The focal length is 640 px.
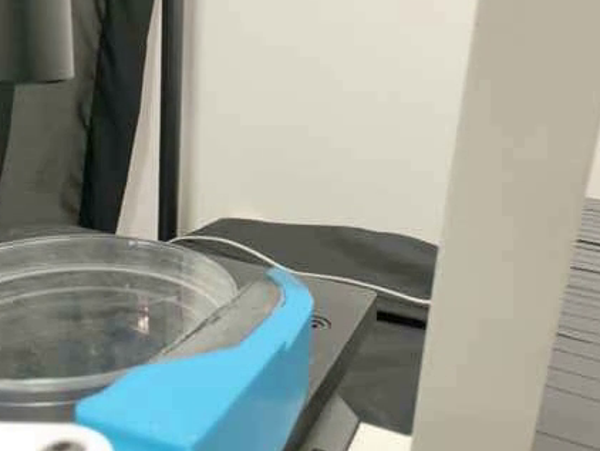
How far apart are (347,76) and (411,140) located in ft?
0.45

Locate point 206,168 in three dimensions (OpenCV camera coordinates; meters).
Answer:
(-0.165, -0.101, 1.125)

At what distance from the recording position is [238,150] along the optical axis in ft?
3.59

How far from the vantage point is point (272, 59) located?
1.02 meters

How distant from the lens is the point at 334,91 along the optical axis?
3.292ft

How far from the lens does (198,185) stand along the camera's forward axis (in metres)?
1.14

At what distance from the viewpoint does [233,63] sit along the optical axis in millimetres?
1044

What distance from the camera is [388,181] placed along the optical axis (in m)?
1.02

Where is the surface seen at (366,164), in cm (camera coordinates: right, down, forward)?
(10.5, -9.7, 102.5)

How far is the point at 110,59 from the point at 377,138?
47.0 cm

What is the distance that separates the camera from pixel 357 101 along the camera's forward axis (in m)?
1.00

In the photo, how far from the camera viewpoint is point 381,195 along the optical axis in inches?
40.55

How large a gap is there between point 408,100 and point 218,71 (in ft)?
1.04

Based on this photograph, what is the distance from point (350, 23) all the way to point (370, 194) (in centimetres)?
26.4

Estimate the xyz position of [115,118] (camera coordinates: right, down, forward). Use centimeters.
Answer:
(-32.3, -18.7, 111.1)

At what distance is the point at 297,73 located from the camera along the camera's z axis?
1014 millimetres

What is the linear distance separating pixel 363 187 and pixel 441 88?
194 millimetres
